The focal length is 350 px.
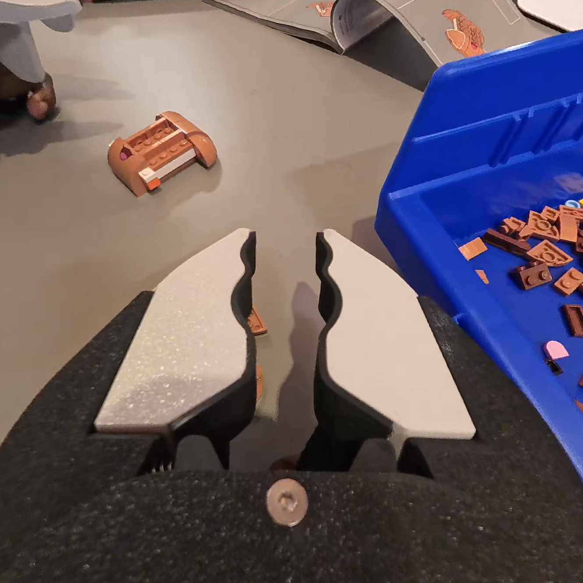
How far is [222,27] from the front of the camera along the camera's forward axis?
1.088 ft

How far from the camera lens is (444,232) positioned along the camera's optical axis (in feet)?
0.478

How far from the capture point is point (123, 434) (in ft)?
0.212

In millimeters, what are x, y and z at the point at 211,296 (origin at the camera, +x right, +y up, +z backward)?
(-21, 0, -93)

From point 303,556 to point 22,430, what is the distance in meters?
0.052

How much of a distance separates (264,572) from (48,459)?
39mm

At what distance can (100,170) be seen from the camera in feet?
0.797

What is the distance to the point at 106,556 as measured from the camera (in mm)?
48

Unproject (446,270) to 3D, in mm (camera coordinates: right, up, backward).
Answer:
(60, 9, -137)

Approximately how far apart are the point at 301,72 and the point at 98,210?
204 millimetres

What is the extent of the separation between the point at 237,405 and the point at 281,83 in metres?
0.290

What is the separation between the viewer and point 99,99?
28.3 centimetres

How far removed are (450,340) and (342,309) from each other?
26 millimetres

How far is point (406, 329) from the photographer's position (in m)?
0.086

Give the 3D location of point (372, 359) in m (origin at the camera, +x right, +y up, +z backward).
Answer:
(0.017, -0.014, -0.079)

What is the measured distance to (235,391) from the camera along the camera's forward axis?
0.236 ft

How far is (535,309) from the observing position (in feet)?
0.588

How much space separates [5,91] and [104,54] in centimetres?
11.9
